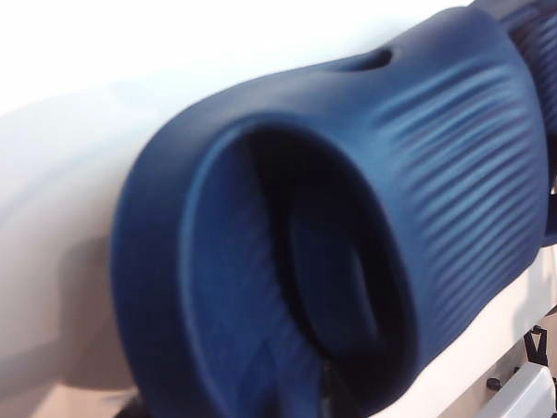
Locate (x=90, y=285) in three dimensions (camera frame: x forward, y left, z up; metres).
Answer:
(0.139, 0.061, -0.025)

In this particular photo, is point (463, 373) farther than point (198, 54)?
Yes

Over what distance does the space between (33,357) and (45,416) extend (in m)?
0.020

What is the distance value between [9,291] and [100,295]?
2.6 centimetres

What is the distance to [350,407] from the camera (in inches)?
3.17

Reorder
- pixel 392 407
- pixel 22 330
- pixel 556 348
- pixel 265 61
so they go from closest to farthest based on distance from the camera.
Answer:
pixel 22 330, pixel 265 61, pixel 392 407, pixel 556 348

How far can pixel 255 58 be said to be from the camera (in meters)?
0.176

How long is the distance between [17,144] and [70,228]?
0.029 m

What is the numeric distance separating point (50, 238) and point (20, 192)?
1.6cm

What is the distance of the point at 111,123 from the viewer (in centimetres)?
13.9

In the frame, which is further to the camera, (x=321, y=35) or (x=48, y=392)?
(x=321, y=35)

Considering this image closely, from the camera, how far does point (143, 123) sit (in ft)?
0.480

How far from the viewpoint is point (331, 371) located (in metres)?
0.091

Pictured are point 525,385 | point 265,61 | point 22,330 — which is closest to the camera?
point 22,330

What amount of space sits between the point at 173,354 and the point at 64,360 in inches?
3.33

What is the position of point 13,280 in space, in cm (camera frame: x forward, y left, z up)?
(12.5, 7.7, -2.1)

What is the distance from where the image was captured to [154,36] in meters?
0.147

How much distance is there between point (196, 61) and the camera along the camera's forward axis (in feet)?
0.517

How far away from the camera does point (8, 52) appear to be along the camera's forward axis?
11.9cm

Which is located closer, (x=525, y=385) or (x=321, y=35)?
(x=321, y=35)

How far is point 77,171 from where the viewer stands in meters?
0.134

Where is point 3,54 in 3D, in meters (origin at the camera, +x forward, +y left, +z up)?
(0.119, 0.076, 0.043)

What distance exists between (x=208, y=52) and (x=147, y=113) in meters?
0.035
